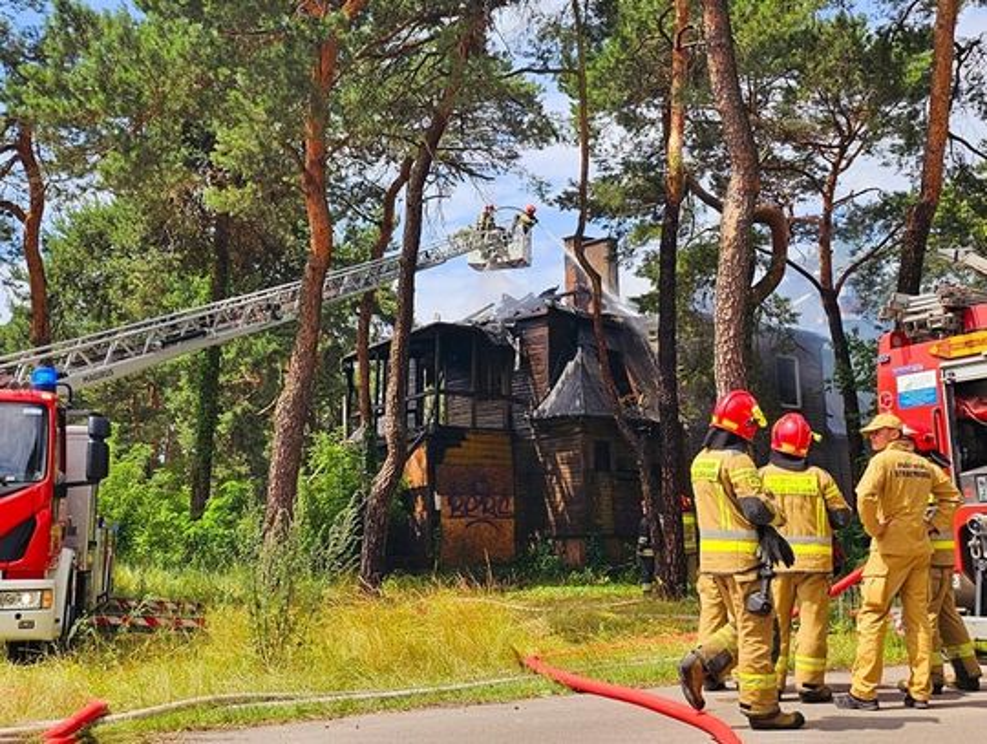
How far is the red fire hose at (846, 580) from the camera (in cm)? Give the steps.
Opposite edges: (829, 594), (862, 572)
Real span ≈ 34.7 cm
Span in the image = √((862 − 829)² + (594 − 572)²) = 40 px
Focal length ≈ 1030 px
Depth = focal length × real span ÷ span in the image = 1030 × 34.7 ÷ 40 = 893.5 cm
